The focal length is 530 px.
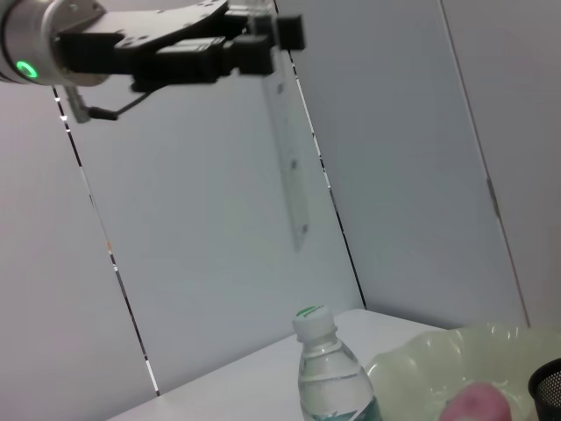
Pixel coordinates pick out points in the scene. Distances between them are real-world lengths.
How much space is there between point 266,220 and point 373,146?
0.246m

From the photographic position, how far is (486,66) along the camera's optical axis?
57.5cm

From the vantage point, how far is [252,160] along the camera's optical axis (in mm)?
945

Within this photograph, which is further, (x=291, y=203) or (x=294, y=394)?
(x=291, y=203)

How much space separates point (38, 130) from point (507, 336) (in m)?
0.717

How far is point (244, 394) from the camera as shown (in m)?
0.762

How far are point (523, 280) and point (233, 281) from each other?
0.482 meters

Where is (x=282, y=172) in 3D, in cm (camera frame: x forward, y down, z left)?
(96.2, -7.2, 0.7)

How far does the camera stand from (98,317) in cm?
85.2

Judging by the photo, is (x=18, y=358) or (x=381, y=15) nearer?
(x=381, y=15)

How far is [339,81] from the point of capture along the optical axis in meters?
0.852

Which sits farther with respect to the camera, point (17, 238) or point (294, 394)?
point (17, 238)

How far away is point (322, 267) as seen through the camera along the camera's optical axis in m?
0.989

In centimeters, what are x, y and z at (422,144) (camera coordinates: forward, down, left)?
(71.2, -9.1, -18.2)

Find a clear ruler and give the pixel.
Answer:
(287,167)

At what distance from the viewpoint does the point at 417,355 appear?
609 millimetres

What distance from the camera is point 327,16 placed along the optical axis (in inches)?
32.58

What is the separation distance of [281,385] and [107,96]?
527 millimetres
